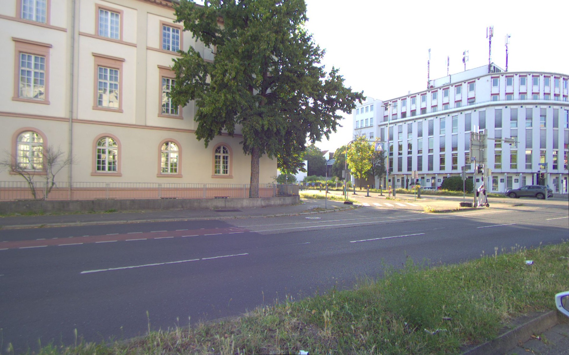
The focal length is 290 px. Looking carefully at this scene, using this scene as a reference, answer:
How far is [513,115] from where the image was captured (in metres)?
52.3

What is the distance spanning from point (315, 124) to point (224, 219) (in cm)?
862

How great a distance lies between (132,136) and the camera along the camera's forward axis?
18154mm

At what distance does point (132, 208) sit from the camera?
47.5 feet

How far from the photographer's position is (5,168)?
15.3 metres

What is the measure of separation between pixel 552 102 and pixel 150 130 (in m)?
66.1

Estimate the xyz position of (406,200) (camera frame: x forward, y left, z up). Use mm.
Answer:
(27670, -11353, -1891)

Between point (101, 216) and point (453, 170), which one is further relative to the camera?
point (453, 170)

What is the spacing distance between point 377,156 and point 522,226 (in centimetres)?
5843

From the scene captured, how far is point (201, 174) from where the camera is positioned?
20.3 m

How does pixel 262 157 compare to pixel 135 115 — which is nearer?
pixel 135 115

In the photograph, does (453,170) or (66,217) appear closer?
(66,217)

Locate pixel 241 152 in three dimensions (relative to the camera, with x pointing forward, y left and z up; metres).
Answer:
(21.71, 3.38, 1.96)

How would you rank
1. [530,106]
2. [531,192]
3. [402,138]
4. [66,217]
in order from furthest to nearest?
[402,138] > [530,106] > [531,192] > [66,217]

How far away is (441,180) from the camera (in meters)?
56.5

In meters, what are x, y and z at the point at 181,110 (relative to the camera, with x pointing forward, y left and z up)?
(19.66, 7.11, 4.51)

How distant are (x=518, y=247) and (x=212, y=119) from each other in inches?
559

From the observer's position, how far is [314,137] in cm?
1836

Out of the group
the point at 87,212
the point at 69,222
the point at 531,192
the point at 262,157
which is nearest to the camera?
the point at 69,222

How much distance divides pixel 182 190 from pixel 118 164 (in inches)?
161

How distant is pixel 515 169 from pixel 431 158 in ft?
46.5

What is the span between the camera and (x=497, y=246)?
684cm

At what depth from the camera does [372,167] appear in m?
68.5
